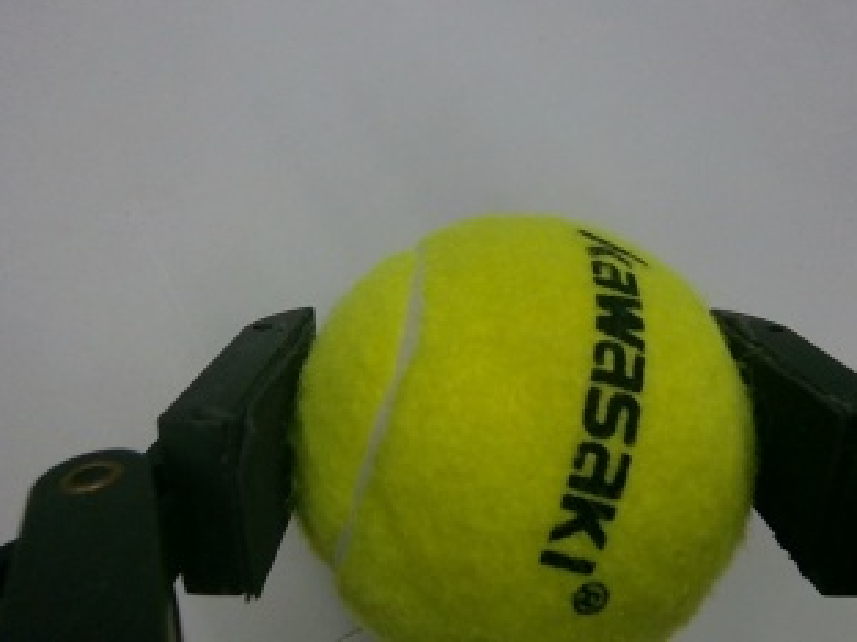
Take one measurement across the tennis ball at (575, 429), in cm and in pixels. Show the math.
Real span: about 5.9 cm
Edges: (295, 429), (751, 429)
Span in the image = 751 - 295 = 456 px
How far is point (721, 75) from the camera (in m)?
0.206
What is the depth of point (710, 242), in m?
0.181
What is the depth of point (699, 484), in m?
0.068
